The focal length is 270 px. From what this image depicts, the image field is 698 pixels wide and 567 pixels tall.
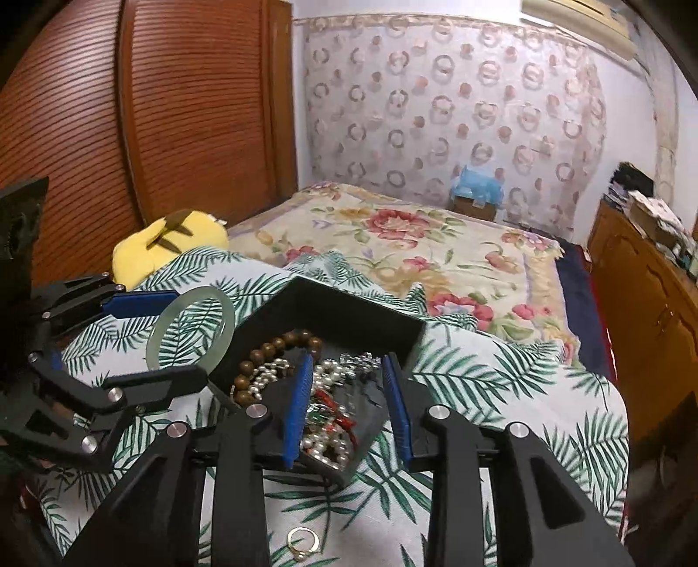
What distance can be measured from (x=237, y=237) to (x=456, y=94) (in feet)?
5.54

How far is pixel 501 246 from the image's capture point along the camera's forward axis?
979mm

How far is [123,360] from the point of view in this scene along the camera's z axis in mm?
230

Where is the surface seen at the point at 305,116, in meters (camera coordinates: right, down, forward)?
(-0.358, -1.492, 1.877)

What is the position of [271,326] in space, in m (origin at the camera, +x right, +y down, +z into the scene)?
(-0.069, 0.029, 0.233)

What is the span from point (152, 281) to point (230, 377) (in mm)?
279

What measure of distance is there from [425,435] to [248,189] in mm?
1287

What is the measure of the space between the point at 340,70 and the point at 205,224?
177.7 centimetres

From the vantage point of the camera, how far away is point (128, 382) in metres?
0.09

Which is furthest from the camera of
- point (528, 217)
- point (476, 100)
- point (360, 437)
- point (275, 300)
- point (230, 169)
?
point (528, 217)

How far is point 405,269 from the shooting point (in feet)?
2.74

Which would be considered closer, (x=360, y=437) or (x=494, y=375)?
(x=360, y=437)

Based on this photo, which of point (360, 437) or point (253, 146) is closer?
point (360, 437)

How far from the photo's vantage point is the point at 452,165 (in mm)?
1685

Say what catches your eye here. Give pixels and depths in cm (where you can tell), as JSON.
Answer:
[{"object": "black box", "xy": [358, 323], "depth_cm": 22.8}, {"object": "gold ring", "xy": [302, 542]}, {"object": "beads", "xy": [271, 349], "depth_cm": 22.5}]

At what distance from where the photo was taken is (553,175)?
1.32 meters

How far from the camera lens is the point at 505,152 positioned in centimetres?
144.2

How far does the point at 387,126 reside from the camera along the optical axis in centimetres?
170.0
